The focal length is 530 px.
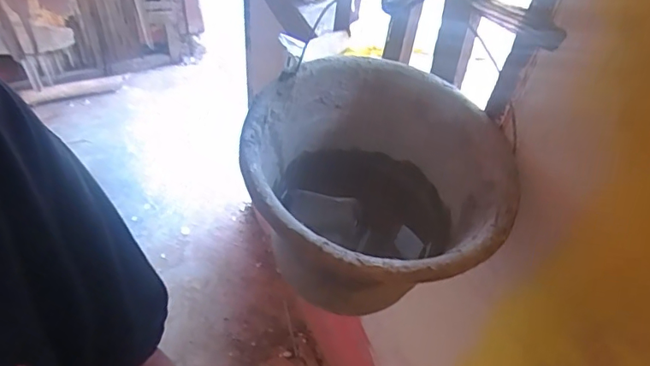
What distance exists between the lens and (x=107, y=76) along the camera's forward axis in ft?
6.58

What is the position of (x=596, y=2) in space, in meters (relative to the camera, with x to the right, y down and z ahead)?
(0.192, -0.127, 0.373)

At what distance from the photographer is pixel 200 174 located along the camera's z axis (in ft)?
6.43

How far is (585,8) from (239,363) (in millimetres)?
1324

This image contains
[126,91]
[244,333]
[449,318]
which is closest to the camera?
[449,318]

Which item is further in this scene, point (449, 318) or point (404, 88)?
point (449, 318)

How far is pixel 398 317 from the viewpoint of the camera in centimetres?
90.2

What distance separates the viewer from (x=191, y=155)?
6.618 ft

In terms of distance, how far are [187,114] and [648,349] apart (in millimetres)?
1890

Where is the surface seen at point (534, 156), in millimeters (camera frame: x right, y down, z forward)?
(201, -25, 506)

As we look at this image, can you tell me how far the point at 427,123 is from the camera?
22.14 inches

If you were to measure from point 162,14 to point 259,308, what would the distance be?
1155 mm

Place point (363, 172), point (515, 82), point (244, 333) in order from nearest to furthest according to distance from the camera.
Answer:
point (515, 82) < point (363, 172) < point (244, 333)

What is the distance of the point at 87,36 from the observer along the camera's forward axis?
186.0 cm

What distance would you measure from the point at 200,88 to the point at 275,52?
1.20 metres

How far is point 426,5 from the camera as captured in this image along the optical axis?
680 mm

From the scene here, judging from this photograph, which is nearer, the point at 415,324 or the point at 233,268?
the point at 415,324

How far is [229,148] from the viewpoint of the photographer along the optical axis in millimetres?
2091

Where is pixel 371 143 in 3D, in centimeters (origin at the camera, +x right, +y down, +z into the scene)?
(5.3, -4.5, 59.9)

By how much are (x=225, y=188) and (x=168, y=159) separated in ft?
0.80

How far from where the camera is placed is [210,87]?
7.180ft

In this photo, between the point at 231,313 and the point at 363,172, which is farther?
the point at 231,313

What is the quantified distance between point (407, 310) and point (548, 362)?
0.30 metres
